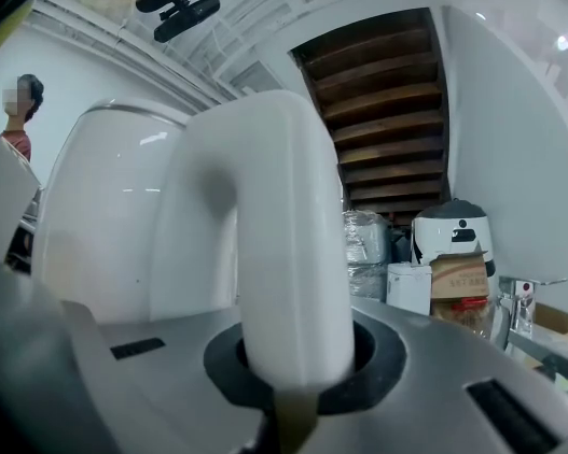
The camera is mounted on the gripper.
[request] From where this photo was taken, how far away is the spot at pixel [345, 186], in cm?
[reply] roughly 203.9 cm
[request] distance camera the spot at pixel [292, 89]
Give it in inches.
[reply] roughly 56.8 in
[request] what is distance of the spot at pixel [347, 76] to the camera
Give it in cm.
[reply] roughly 108.9 cm
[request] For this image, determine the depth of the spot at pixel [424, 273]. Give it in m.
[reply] roughly 0.609 m
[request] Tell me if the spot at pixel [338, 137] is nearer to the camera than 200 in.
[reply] yes
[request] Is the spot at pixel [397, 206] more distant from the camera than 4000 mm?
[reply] no
